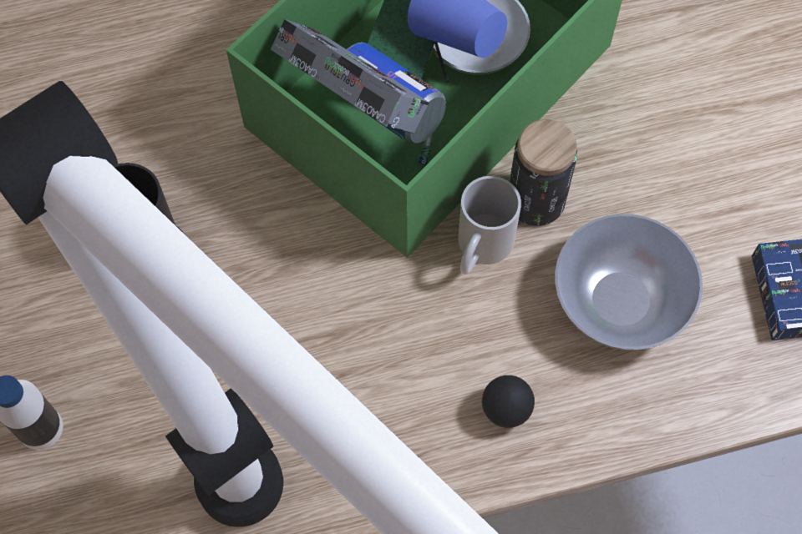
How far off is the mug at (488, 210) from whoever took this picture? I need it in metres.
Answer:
Approximately 1.51 m.
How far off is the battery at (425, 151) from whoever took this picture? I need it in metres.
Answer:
Approximately 1.54 m.
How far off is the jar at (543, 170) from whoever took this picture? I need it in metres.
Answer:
Approximately 1.39 m.
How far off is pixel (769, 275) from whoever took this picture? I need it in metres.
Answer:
Approximately 1.45 m.
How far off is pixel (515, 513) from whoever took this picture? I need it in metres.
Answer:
Approximately 2.29 m.
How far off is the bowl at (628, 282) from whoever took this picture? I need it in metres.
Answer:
Approximately 1.48 m.
